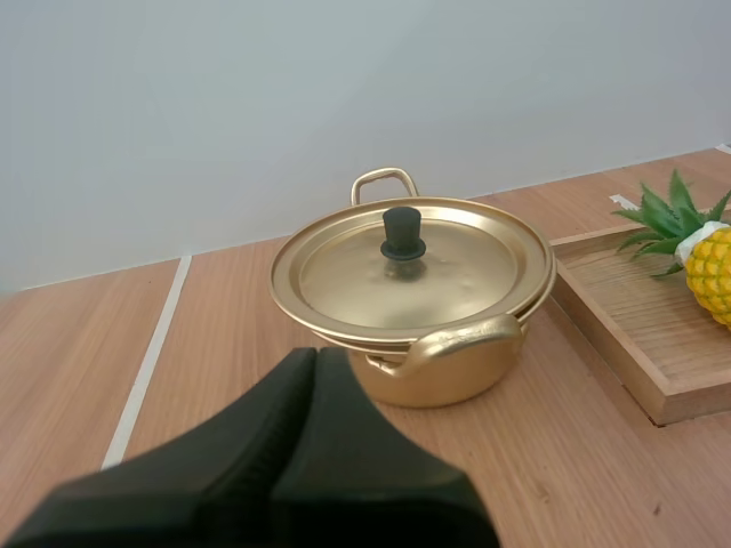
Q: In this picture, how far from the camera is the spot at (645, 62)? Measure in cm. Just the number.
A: 43.8
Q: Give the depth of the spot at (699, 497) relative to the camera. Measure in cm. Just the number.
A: 20.6
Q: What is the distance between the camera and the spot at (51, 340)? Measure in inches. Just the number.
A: 15.2
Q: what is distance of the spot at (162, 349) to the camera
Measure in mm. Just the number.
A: 355
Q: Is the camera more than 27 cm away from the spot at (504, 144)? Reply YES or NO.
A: YES
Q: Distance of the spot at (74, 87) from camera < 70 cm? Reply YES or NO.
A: YES
